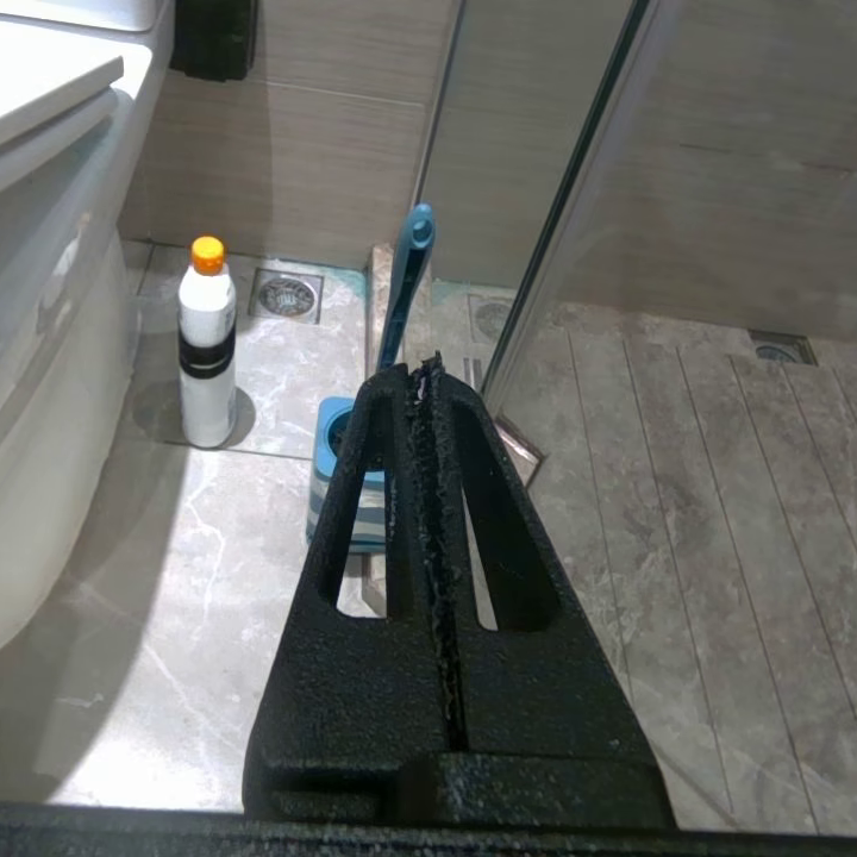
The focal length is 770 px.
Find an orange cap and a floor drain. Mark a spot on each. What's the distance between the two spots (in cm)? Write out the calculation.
Orange cap: pixel (207, 254), depth ≈ 74.1 cm
Floor drain: pixel (286, 295), depth ≈ 112.0 cm
Difference in the image plane ≈ 5.7 cm
Depth difference = 112.0 − 74.1 = 37.9 cm
Total distance = √(difference in the image plane² + depth difference²) = √(5.7² + 37.9²) = 38.3 cm
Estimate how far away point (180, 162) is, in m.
1.047
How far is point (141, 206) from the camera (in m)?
1.096
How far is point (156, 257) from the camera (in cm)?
112.1
